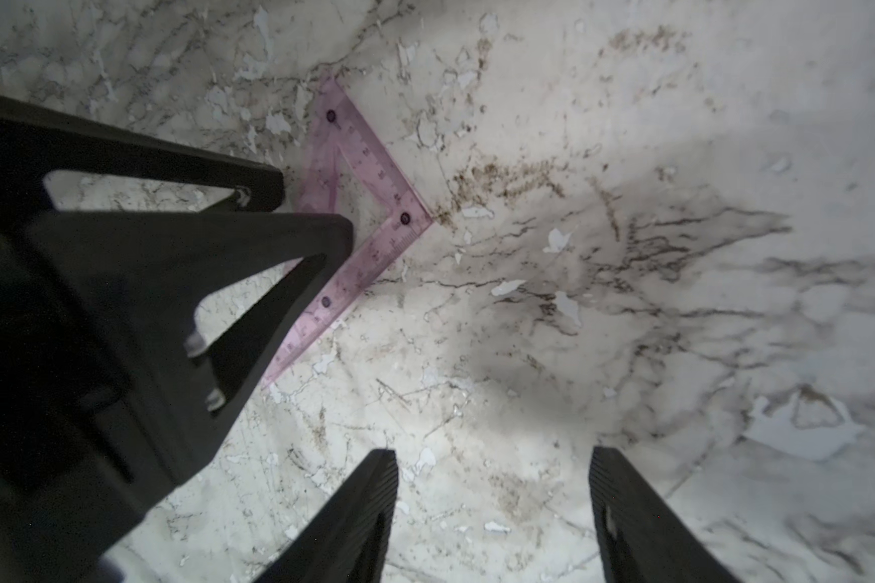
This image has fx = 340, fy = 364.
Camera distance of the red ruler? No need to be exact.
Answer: 13 centimetres
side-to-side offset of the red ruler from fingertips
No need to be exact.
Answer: 5 centimetres left
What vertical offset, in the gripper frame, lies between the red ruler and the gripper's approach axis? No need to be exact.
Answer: 8 centimetres up
